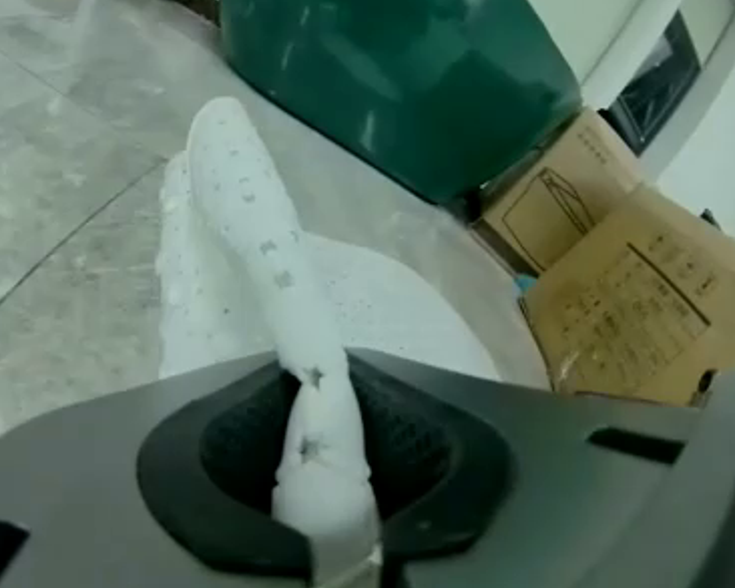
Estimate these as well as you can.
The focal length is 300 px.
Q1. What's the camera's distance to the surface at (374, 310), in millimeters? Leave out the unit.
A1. 365

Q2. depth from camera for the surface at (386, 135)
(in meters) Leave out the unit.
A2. 0.663

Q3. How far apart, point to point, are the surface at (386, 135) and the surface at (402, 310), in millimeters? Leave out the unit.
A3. 472

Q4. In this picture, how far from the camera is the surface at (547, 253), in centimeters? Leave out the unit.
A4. 94.7

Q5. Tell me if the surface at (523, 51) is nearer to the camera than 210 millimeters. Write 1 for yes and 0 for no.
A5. 0

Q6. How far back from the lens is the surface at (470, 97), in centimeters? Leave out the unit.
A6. 59.1

